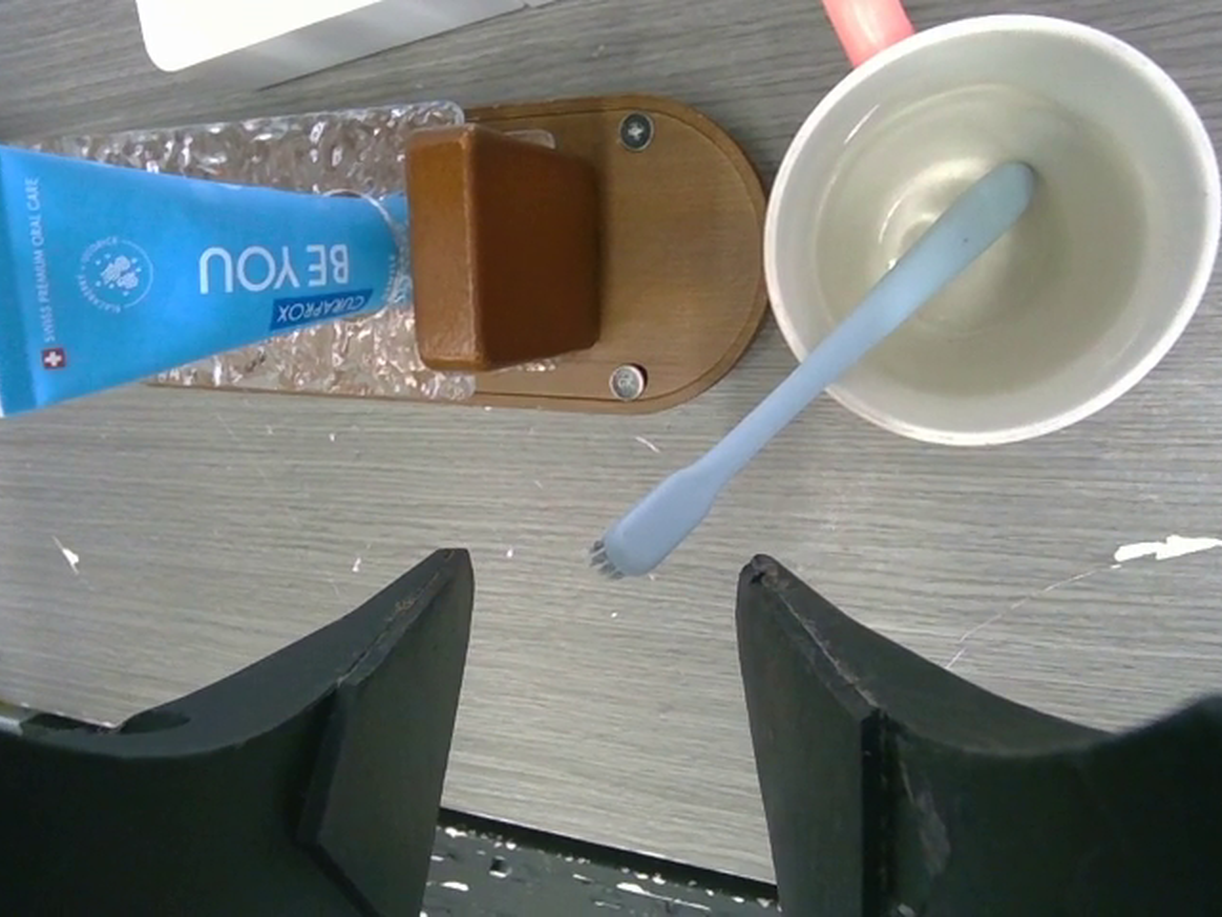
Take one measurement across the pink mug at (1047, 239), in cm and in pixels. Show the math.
True size ≈ 8.1 cm
Edges: (772, 194), (1211, 267)
Apparent size = √((1211 - 772)² + (267 - 194)²) = 445 px
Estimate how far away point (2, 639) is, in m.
0.479
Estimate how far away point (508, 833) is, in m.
0.372
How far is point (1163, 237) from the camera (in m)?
0.158
